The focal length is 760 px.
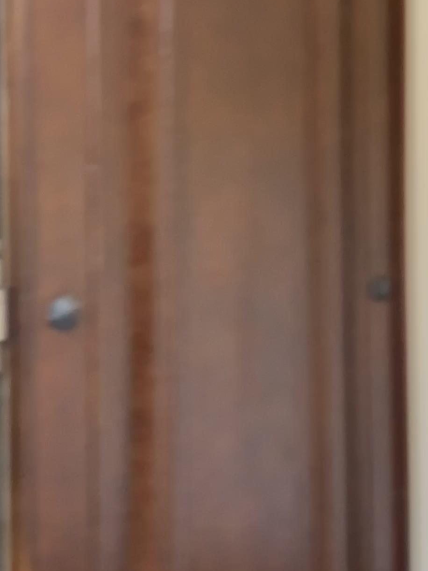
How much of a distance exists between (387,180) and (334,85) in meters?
0.31

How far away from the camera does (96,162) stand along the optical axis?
1429mm

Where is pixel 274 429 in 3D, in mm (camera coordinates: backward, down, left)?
(-1788, 331, -141)

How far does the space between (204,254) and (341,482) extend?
735mm

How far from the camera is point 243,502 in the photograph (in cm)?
173

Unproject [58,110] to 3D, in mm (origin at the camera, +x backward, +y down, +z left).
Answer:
(-1362, -319, 285)

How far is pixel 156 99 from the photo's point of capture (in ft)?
4.85

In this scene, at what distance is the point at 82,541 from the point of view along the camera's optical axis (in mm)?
1437

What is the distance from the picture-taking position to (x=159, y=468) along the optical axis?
1542 mm

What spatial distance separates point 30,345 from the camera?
1355 millimetres

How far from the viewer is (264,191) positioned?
5.68ft

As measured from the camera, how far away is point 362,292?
6.54ft

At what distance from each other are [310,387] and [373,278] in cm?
36

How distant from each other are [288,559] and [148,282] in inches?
31.0

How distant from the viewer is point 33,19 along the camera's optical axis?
1316 mm

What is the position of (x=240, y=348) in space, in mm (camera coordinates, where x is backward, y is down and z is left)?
(-1702, 139, -58)
